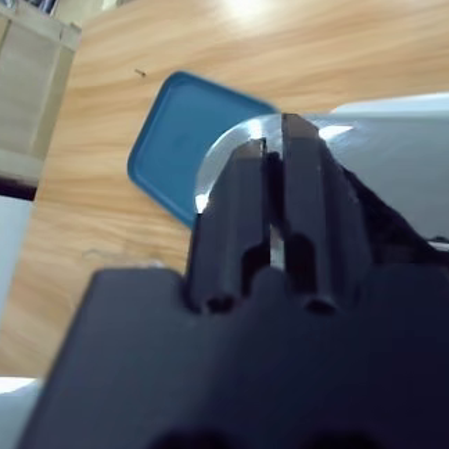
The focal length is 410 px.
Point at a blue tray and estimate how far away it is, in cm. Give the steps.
Position in the image: (196, 110)
Edge pixels: (147, 194), (226, 88)
Apparent size = sqrt((226 - 147)^2 + (194 - 88)^2) = 132 px
Physical size: about 17.6 cm
Distance from the camera = focal length * physical size / apparent size = 410 * 17.6 / 132 = 54.7 cm
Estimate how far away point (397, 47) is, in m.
0.388
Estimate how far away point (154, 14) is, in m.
0.676
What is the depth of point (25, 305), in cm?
68.1
